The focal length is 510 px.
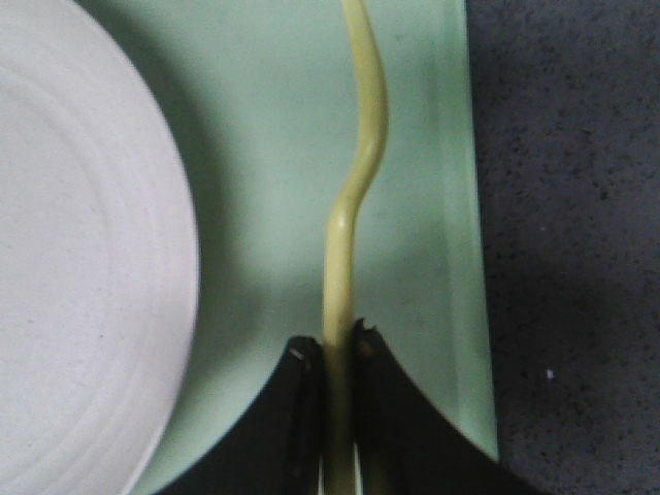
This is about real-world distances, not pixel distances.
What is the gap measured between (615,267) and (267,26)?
15.4 cm

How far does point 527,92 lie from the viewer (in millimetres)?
188

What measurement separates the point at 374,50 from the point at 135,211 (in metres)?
0.100

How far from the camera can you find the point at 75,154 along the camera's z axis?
0.186 m

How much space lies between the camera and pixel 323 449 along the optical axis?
0.104 meters

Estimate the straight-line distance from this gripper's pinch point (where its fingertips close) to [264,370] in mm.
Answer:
72

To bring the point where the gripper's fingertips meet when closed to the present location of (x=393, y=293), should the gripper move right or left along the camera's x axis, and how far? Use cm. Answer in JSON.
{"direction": "right", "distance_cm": 2.1}

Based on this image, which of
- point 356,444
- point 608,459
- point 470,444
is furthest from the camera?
point 608,459

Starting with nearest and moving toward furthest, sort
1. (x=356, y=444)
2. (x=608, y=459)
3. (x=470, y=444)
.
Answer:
(x=470, y=444), (x=356, y=444), (x=608, y=459)

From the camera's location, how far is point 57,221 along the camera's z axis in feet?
0.609

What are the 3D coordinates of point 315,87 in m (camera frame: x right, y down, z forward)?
(-0.004, -0.055, 0.187)

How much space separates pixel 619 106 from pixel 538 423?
118mm

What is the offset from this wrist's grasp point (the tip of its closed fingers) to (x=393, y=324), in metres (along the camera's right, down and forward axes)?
(0.021, 0.000, 0.065)

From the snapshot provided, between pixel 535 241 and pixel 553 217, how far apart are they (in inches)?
0.43

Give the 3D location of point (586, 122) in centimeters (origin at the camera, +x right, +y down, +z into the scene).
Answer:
(9.5, -4.1, 18.7)

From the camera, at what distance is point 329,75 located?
0.615 ft

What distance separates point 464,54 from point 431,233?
0.065 metres

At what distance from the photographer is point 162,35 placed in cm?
19.0

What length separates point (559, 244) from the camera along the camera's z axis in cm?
18.5

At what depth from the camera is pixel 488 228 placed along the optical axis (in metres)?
0.185

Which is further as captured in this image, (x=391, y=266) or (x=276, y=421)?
(x=391, y=266)

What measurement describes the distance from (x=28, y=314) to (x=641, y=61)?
241 millimetres

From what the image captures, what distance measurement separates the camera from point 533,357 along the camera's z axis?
0.182 meters

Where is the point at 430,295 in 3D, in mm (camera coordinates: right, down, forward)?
(37, 21, 182)

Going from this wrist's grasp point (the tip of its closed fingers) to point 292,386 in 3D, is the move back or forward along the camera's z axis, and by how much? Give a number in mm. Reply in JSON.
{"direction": "back", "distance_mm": 27}

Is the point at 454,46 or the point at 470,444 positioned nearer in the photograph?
the point at 470,444

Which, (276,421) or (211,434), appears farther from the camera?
(211,434)
